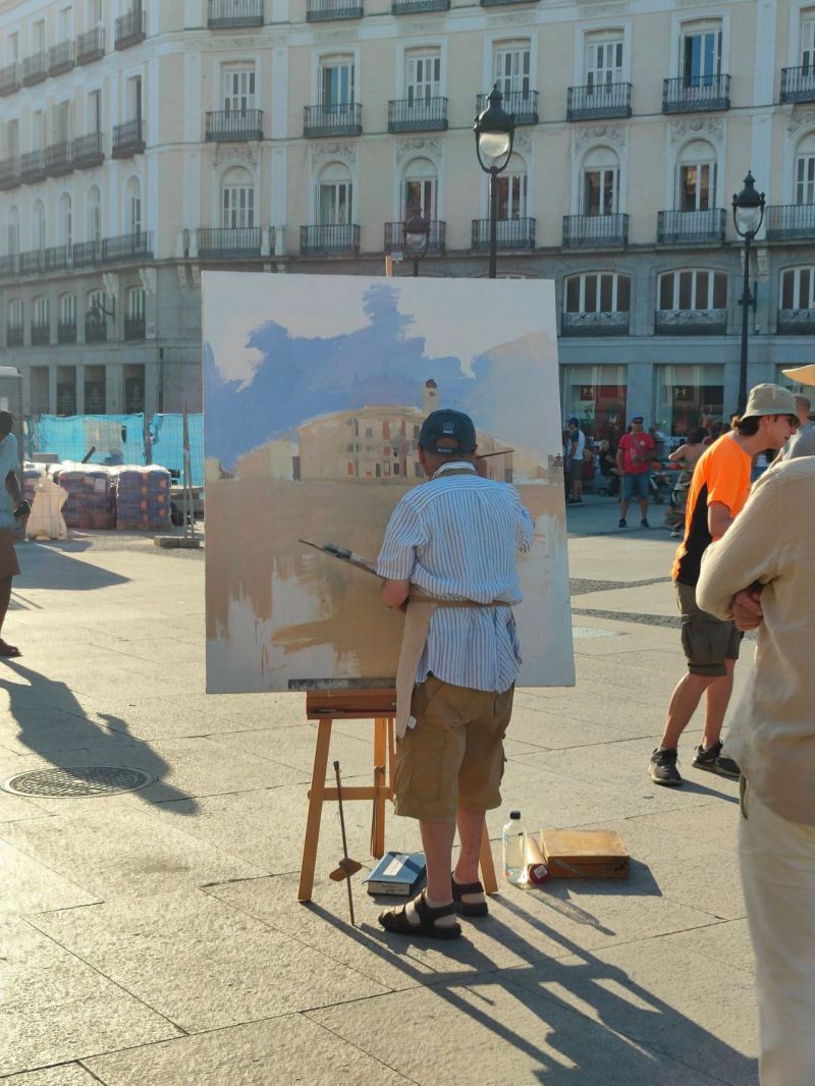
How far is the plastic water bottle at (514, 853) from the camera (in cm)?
550.0
